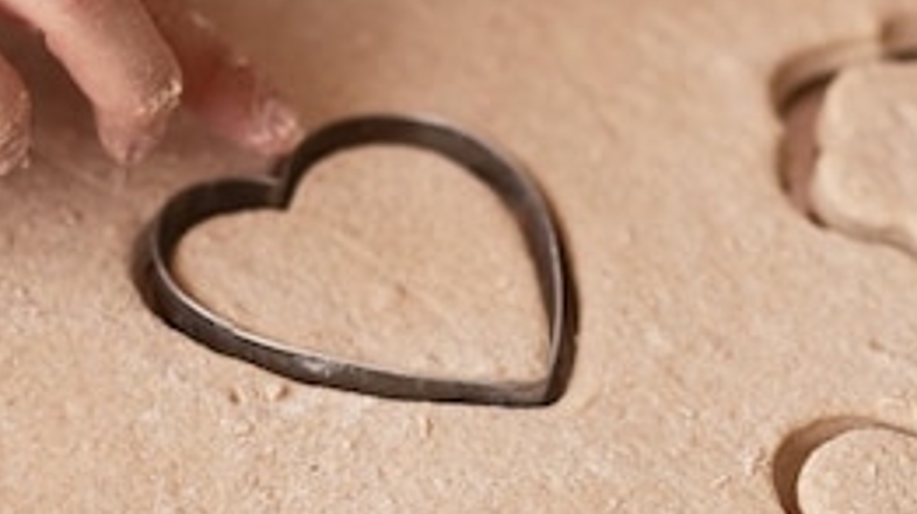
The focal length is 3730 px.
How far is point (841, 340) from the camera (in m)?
0.557
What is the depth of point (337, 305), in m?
0.553
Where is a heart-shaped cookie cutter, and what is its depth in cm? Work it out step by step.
Position in the image: (341, 368)
Edges: (141, 250), (568, 281)
Size in pixels = sqrt((568 - 141)^2 + (281 - 250)^2) = 428 px
Physical size: about 6.5 cm
Depth = focal length * physical size / size in pixels = 3730 * 6.5 / 428 = 56.6 cm
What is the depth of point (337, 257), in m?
0.560
